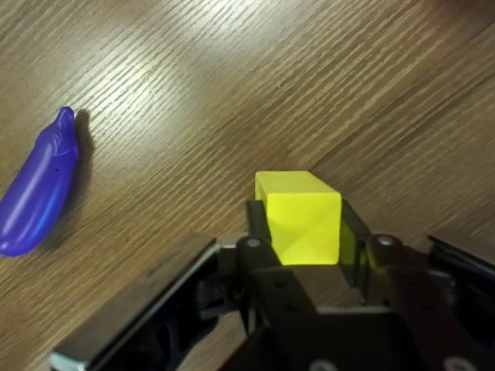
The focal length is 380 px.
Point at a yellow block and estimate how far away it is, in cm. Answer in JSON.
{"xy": [301, 200], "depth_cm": 15.2}
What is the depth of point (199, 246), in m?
0.12
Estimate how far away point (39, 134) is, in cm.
21.0
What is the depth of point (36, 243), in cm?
21.2
